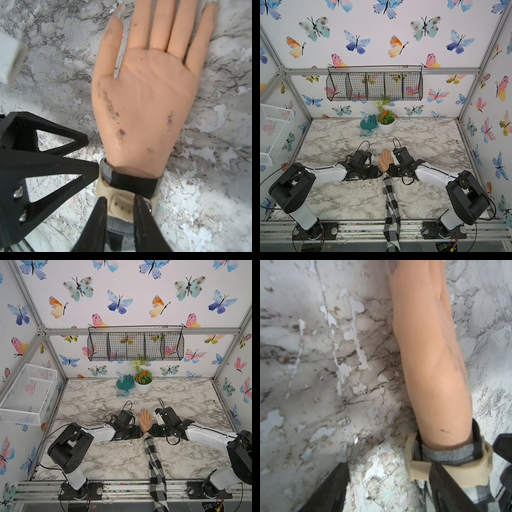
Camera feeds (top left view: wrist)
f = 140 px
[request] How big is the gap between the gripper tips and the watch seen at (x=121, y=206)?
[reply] 1 cm.
